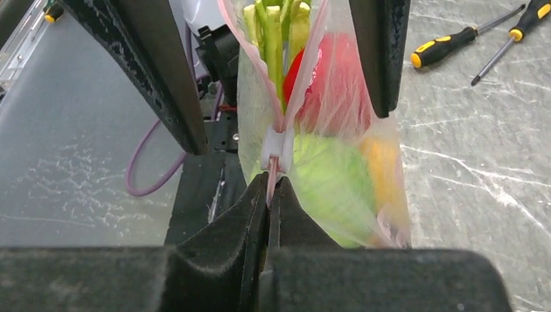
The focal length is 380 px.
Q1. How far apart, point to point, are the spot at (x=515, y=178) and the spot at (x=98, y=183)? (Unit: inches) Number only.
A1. 20.6

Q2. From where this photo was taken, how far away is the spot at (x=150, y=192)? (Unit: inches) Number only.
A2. 19.8

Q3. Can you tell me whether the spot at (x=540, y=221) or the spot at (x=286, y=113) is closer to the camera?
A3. spot at (x=286, y=113)

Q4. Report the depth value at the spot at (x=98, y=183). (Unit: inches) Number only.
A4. 20.9

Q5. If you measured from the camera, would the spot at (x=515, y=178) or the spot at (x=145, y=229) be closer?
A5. spot at (x=515, y=178)

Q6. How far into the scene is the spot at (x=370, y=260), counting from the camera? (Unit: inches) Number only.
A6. 1.3

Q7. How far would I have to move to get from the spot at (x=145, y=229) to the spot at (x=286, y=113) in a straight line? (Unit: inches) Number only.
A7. 15.6

